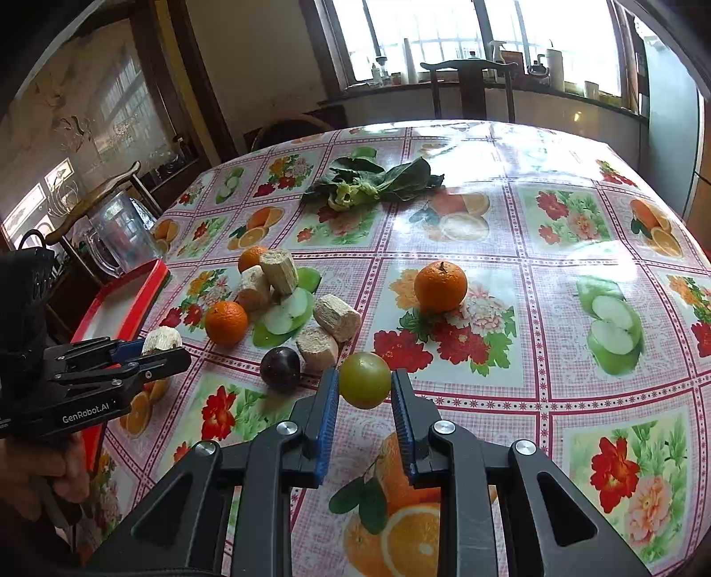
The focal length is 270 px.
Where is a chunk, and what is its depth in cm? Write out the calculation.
Position in the image: (334, 315)
Edge pixels: (317, 299), (355, 333)
Size in pixels = sqrt((355 - 317)^2 + (333 - 299)^2) = 51 px
True size ≈ 3.4 cm
Distance = focal length * true size / size in pixels = 270 * 3.4 / 51 = 18.0 cm
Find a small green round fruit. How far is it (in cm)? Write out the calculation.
Position in the image: (364, 373)
Edge pixels: (364, 352), (364, 409)
Size in pixels = 409 - 352 = 57 px
True size ≈ 2.6 cm
Distance = focal length * true size / size in pixels = 270 * 2.6 / 57 = 12.3 cm
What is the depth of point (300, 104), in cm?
133.8
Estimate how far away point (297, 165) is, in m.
0.391
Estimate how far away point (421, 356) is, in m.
0.163
